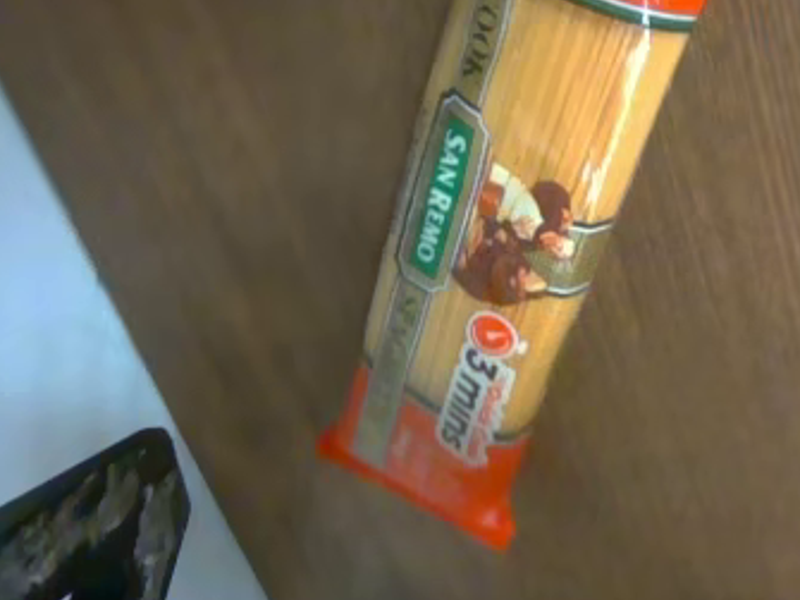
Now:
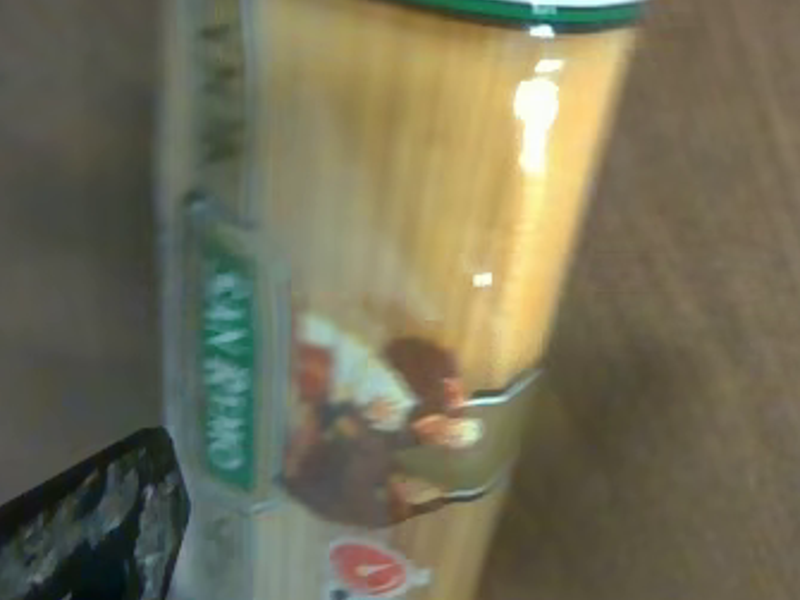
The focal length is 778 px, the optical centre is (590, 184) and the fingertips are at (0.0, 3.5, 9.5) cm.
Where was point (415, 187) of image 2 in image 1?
[566, 99]
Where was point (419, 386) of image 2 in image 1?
[547, 211]
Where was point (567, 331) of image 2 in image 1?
[631, 210]
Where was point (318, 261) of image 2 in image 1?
[508, 134]
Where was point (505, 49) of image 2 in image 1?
[627, 32]
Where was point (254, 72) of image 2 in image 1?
[500, 30]
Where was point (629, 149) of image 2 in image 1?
[681, 108]
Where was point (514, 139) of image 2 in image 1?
[622, 78]
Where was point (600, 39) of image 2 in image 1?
[673, 35]
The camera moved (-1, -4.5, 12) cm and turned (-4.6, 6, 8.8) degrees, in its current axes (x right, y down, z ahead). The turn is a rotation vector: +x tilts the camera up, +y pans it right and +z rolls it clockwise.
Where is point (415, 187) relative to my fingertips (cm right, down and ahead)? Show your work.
In image 1: (566, 99)
Lens distortion: small
Without the rotation = (566, 99) rotated by (4.6, -6, -8.8) degrees = (465, 45)
Disparity in y = 45 − 187 = -142 px
Pixels from centre = 45 − 184 = -139 px
Depth = (focal length × move down − pixels from centre × move ahead) ÷ disparity = (778 × (-4.5) − (-139) × 12) ÷ (-142) = (-3501 − (-1668)) ÷ (-142) = -1833 ÷ (-142) = 12.9 cm
Right of the camera = (x − centre x) × depth ÷ focal length = (415 − 590) × 12.9 ÷ 778 = -2.9 cm
Down from the camera = (y − centre y) × depth ÷ focal length = (187 − 184) × 12.9 ÷ 778 = 0.0 cm
From the fingertips = (right, down, depth) − fingertips = (-2.9, 0.0, 12.9) − (0.0, 3.5, 9.5) = (-2.9, -3.5, 3.4) cm
Would closing now pinch that exact spot? no
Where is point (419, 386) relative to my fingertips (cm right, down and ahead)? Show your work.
In image 1: (547, 211)
Lens distortion: small
Without the rotation = (547, 211) rotated by (4.6, -6, -8.8) degrees = (465, 161)
Disparity in y = 161 − 386 = -225 px
Pixels from centre = 161 − 184 = -23 px
Depth = (focal length × move down − pixels from centre × move ahead) ÷ disparity = (778 × (-4.5) − (-23) × 12) ÷ (-225) = (-3501 − (-276)) ÷ (-225) = -3225 ÷ (-225) = 14.3 cm
Right of the camera = (x − centre x) × depth ÷ focal length = (419 − 590) × 14.3 ÷ 778 = -3.1 cm
Down from the camera = (y − centre y) × depth ÷ focal length = (386 − 184) × 14.3 ÷ 778 = 3.7 cm
From the fingertips = (right, down, depth) − fingertips = (-3.1, 3.7, 14.3) − (0.0, 3.5, 9.5) = (-3.1, 0.2, 4.8) cm
Would closing now pinch that exact spot? no
